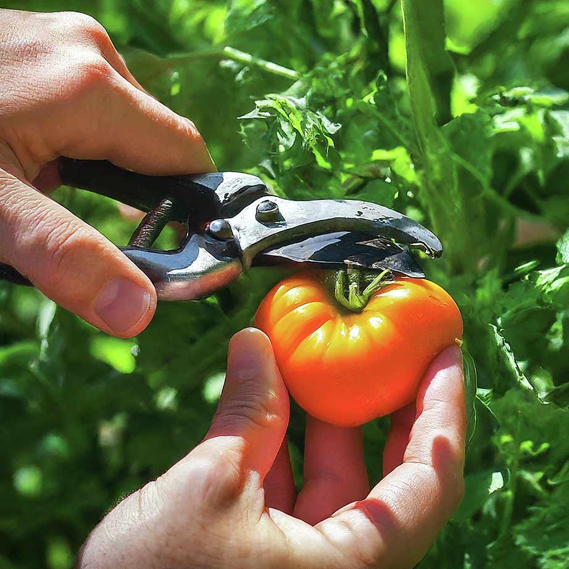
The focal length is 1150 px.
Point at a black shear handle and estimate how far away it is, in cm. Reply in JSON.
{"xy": [142, 189], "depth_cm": 42.0}
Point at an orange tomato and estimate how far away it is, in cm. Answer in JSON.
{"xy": [357, 345], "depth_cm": 37.1}
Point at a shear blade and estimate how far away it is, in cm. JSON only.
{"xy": [343, 253], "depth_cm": 38.3}
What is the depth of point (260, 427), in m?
0.368
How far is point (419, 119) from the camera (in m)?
0.426
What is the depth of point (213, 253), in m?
0.384
